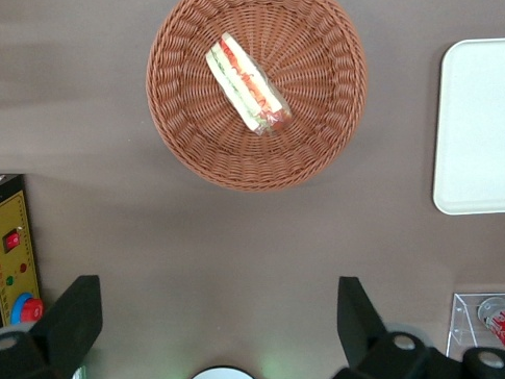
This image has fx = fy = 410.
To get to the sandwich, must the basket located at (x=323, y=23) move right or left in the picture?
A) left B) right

A

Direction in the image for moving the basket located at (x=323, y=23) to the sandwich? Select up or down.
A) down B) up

A

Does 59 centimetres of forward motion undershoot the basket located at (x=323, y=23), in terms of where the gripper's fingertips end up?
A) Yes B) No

B

